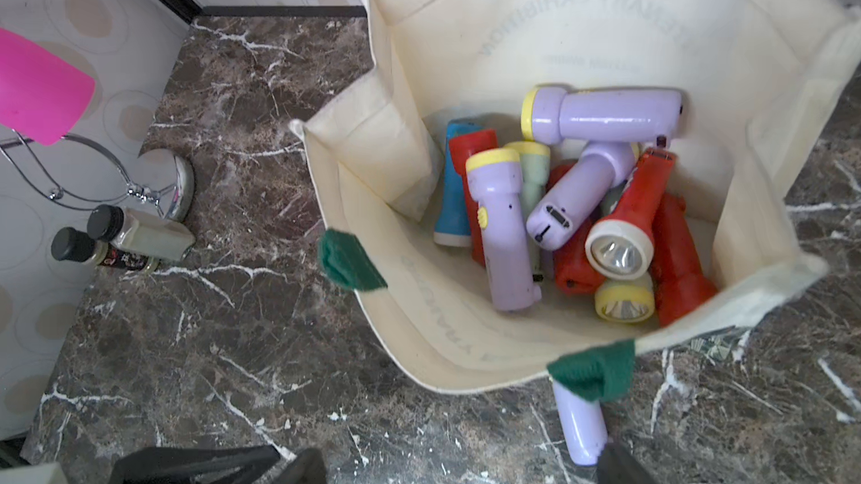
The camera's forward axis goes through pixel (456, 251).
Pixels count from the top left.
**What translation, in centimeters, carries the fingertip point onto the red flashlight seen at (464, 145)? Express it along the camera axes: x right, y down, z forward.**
(0.3, -13.7, 24.8)

